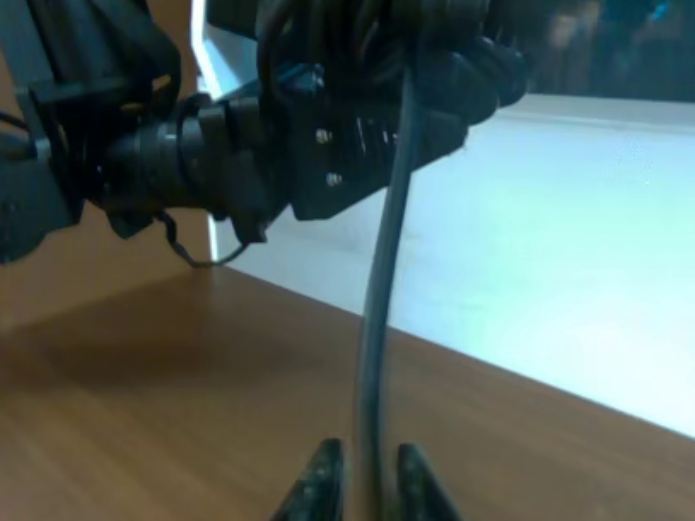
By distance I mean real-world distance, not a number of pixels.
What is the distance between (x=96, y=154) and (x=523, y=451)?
566mm

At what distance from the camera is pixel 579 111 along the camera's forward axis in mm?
676

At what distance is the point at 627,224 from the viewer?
2.142 feet

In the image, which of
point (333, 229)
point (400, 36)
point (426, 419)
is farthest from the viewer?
point (333, 229)

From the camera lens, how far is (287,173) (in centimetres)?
26.1

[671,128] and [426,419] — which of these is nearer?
[671,128]

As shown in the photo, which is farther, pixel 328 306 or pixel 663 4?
pixel 328 306

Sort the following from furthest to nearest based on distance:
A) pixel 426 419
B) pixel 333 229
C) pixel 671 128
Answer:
pixel 333 229
pixel 426 419
pixel 671 128

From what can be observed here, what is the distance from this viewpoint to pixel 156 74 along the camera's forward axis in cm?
28.6

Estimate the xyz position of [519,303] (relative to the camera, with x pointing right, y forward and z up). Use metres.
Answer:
(0.245, 0.775, -0.061)

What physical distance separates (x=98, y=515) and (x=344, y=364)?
1.253 feet

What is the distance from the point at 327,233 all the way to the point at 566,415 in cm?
50.3

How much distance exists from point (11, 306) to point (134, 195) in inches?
31.76

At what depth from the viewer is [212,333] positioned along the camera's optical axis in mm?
935

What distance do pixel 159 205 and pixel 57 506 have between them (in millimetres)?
446

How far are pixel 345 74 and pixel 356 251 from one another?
0.744 meters

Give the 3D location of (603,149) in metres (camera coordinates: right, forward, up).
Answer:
(0.307, 0.651, 0.133)

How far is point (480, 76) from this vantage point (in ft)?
0.738

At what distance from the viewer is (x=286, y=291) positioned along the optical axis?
1104 mm

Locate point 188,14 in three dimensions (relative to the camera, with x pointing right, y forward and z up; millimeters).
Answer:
(-288, 1031, 448)

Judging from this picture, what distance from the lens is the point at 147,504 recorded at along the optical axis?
1.907 ft

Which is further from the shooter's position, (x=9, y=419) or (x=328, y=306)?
(x=328, y=306)

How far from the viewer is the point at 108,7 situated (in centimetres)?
26.5
